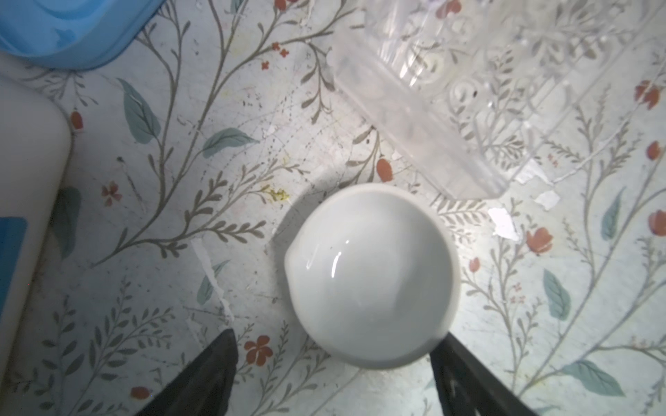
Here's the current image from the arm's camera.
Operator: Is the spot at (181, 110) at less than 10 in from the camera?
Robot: yep
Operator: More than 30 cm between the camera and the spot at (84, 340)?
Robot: nope
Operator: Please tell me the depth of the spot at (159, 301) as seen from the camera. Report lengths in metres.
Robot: about 0.115 m
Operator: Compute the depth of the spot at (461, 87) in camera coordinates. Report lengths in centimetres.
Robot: about 11.0 cm
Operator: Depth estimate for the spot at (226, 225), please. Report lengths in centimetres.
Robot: about 11.4 cm
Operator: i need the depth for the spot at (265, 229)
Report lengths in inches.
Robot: about 4.5 in
